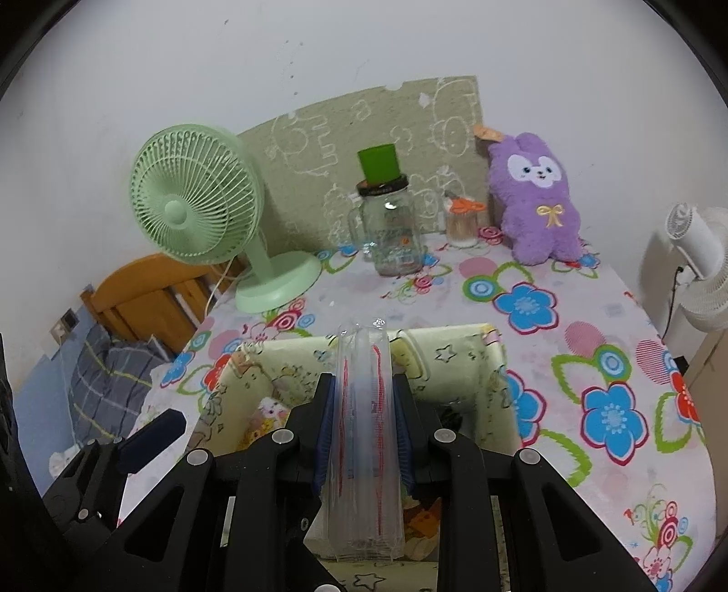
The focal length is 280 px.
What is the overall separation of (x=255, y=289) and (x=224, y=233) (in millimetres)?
154

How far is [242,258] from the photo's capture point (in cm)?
60.1

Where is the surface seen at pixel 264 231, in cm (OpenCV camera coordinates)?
(-20.7, -17.1, 55.3)

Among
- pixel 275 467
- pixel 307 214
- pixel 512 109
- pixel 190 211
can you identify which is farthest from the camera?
pixel 307 214

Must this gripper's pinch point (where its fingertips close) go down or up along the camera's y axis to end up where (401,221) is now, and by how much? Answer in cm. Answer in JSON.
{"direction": "up", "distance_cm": 15.8}

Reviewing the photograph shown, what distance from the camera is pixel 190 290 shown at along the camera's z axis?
2.133 feet

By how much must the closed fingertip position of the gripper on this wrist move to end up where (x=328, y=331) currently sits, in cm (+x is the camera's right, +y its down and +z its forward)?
(-4.4, -1.1, 22.9)

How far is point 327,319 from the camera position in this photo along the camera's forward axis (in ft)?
1.24

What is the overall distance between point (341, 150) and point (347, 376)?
1.455 ft

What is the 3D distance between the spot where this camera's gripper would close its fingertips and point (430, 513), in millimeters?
93

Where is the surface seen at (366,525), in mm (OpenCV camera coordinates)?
(2, 66, 69)

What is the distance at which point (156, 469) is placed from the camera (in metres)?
0.23

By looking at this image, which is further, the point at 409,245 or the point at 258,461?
the point at 409,245

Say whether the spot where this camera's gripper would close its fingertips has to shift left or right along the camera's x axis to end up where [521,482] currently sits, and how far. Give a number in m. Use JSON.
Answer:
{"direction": "right", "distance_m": 0.040}

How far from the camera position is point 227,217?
0.31m

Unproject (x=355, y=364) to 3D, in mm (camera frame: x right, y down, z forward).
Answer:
(-3, 22, 119)

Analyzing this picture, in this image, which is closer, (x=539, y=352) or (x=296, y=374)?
(x=296, y=374)

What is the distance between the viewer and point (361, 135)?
0.41m

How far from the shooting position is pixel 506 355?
0.832 feet

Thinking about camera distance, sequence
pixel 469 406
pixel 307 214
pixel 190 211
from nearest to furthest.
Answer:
pixel 469 406, pixel 190 211, pixel 307 214

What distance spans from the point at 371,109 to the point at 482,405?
0.45 metres

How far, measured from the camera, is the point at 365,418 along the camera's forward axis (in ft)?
0.33

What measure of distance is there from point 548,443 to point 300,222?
1.759 ft

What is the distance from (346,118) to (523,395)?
0.47 m

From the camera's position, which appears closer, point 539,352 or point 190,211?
point 539,352

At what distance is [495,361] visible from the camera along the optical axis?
145 millimetres

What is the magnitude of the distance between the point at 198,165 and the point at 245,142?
235 mm
